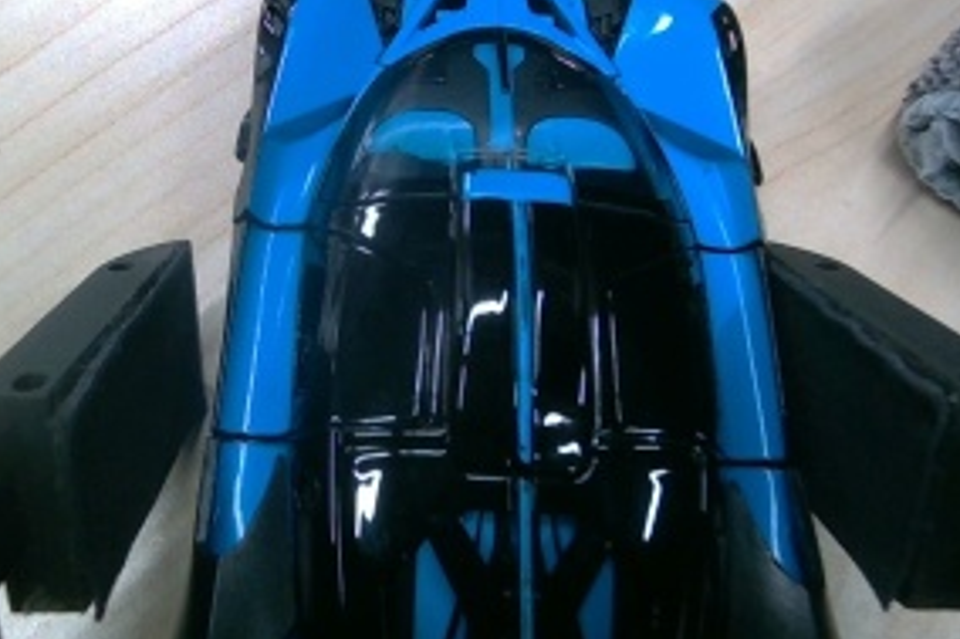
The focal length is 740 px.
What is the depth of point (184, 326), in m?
0.086
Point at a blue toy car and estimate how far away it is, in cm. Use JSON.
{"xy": [498, 475], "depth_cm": 6.7}
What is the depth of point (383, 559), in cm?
6.6
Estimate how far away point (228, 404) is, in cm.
7.4
